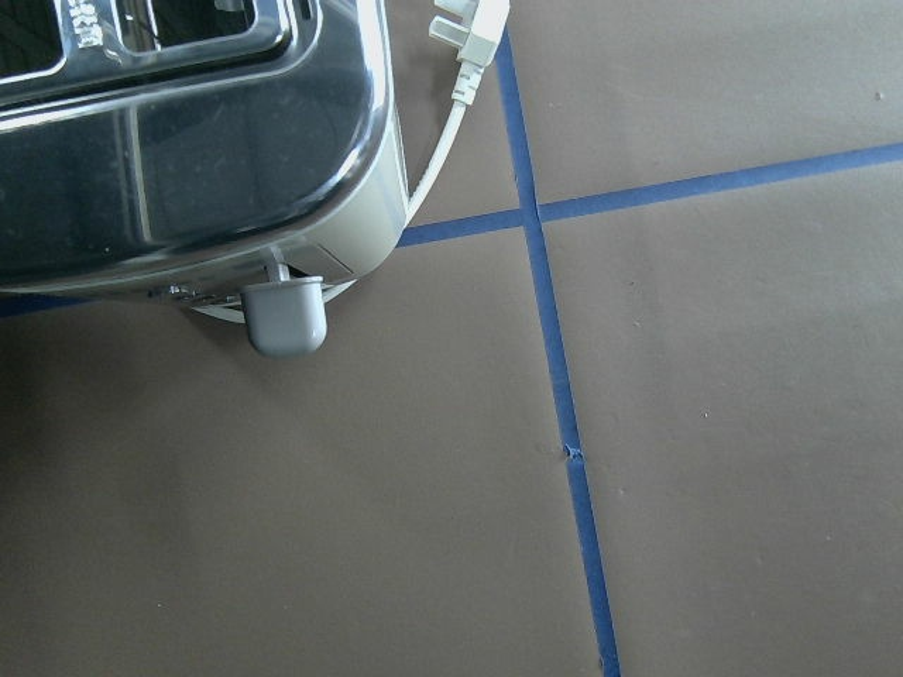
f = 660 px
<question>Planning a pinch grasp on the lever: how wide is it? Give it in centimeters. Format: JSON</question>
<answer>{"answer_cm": 2.6}</answer>
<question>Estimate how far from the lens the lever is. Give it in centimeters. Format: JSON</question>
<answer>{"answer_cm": 22.2}</answer>
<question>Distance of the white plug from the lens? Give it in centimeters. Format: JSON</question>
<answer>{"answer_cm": 32.6}</answer>
